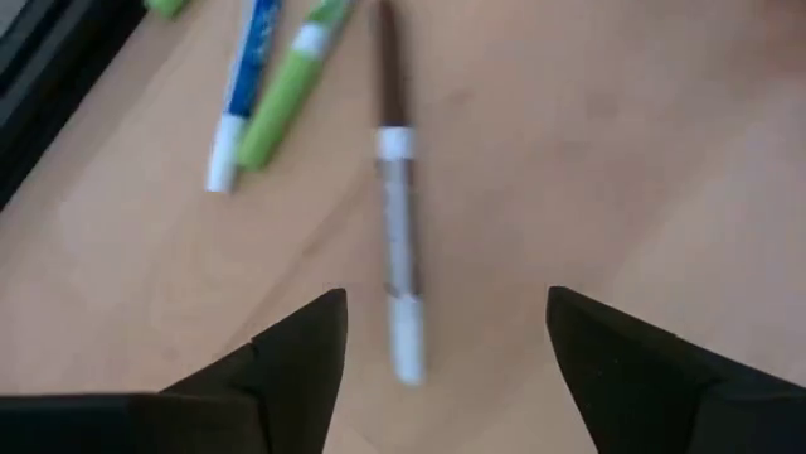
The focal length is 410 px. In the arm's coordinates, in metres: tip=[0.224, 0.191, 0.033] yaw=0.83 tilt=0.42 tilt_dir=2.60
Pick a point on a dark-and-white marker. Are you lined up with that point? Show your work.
Dark-and-white marker: at (397, 227)
Where the gripper would land: (444, 291)
Error right in the picture ≈ -0.017 m
Error up in the picture ≈ 0.023 m
Picture right, in the arm's axes = (cos(yaw), sin(yaw)) = (cos(0.83), sin(0.83)) = (0.675, 0.738)
Picture up, in the arm's axes = (-sin(yaw), cos(yaw)) = (-0.738, 0.675)
Move = error right · picture right + error up · picture up = -0.017 · (0.675, 0.738) + 0.023 · (-0.738, 0.675) = (-0.028, 0.003) m
Goal = tip + move = (0.224, 0.191) + (-0.028, 0.003) = (0.196, 0.194) m
Length of the move = √((-0.028)² + 0.003²) = 0.028 m
Lined up (within 0.02 m)? 0.028 ≥ 0.02, so no
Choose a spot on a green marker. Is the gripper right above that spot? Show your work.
Green marker: at (289, 93)
Where the gripper would land: (444, 291)
Error right in the picture ≈ -0.056 m
Error up in the picture ≈ 0.073 m
Picture right, in the arm's axes = (cos(yaw), sin(yaw)) = (cos(0.83), sin(0.83)) = (0.675, 0.738)
Picture up, in the arm's axes = (-sin(yaw), cos(yaw)) = (-0.738, 0.675)
Move = error right · picture right + error up · picture up = -0.056 · (0.675, 0.738) + 0.073 · (-0.738, 0.675) = (-0.092, 0.008) m
Goal = tip + move = (0.224, 0.191) + (-0.092, 0.008) = (0.132, 0.199) m
Length of the move = √((-0.092)² + 0.008²) = 0.092 m
Lined up (within 0.02 m)? 0.092 ≥ 0.02, so no
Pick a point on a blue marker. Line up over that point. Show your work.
Blue marker: at (242, 87)
Where the gripper would land: (444, 291)
Error right in the picture ≈ -0.072 m
Error up in the picture ≈ 0.075 m
Picture right, in the arm's axes = (cos(yaw), sin(yaw)) = (cos(0.83), sin(0.83)) = (0.675, 0.738)
Picture up, in the arm's axes = (-sin(yaw), cos(yaw)) = (-0.738, 0.675)
Move = error right · picture right + error up · picture up = -0.072 · (0.675, 0.738) + 0.075 · (-0.738, 0.675) = (-0.104, -0.003) m
Goal = tip + move = (0.224, 0.191) + (-0.104, -0.003) = (0.120, 0.188) m
Length of the move = √((-0.104)² + (-0.003)²) = 0.104 m
Lined up already (within 0.02 m)? 0.104 ≥ 0.02, so no
